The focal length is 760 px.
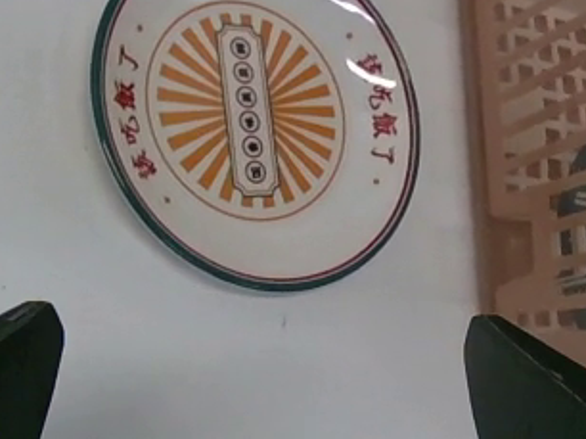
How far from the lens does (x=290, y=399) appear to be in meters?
0.402

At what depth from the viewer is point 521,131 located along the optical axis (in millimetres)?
456

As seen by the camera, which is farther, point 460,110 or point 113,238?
point 460,110

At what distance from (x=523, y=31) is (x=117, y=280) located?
0.927ft

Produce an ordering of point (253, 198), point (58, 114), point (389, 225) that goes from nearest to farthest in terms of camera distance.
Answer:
point (58, 114), point (253, 198), point (389, 225)

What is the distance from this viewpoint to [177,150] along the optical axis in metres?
0.390

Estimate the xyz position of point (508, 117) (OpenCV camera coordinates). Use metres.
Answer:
(0.133, -0.063, 0.468)

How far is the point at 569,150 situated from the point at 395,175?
9.9 cm

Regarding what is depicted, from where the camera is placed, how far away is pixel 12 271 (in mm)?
340

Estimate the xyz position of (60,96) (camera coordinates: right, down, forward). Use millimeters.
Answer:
(-113, -59, 365)

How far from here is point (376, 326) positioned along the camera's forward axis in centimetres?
43.9

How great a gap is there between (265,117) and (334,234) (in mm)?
77

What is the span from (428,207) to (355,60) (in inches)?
4.01

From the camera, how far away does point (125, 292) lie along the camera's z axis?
0.366 meters

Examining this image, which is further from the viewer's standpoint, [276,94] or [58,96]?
[276,94]

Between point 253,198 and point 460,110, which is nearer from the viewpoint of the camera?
point 253,198

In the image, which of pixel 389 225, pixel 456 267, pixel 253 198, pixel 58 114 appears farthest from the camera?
pixel 456 267

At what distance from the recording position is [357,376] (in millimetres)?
426

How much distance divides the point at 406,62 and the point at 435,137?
0.169 feet

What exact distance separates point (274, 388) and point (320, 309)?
0.052 metres

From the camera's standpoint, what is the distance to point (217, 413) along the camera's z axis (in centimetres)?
38.0

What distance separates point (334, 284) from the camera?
0.430m

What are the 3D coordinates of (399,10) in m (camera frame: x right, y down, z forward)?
(0.069, -0.135, 0.490)
